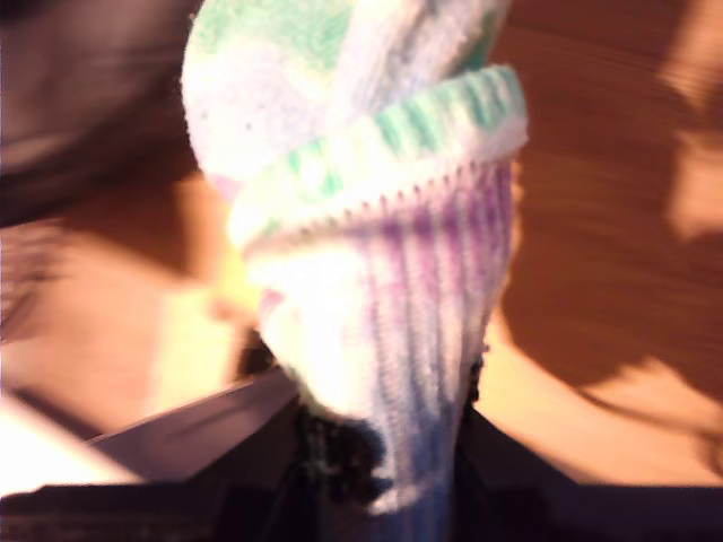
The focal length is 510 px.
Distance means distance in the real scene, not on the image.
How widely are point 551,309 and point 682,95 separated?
103mm

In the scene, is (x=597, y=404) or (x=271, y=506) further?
(x=597, y=404)

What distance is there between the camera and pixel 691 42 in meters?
0.205

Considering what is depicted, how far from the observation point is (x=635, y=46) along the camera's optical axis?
0.212 metres

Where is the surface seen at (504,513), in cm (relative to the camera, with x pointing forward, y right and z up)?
(6.7, 1.8, -3.1)

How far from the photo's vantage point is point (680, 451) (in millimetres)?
226

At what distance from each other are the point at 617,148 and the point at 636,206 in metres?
0.026

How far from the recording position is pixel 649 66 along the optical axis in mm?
211

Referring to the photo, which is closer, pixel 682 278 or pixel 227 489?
pixel 227 489

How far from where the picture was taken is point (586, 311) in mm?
231

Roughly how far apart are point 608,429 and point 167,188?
0.262 meters

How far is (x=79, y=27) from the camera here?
0.593 feet

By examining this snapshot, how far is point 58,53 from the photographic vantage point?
18.7cm

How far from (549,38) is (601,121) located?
0.042m

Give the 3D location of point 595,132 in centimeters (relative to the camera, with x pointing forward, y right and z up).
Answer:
(22.1, 9.8, 6.1)

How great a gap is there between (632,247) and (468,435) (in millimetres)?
167

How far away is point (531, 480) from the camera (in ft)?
0.256

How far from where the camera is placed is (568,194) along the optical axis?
0.747 ft

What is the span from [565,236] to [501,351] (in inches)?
2.44

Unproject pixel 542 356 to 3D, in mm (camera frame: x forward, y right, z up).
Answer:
(240, 81, -39)
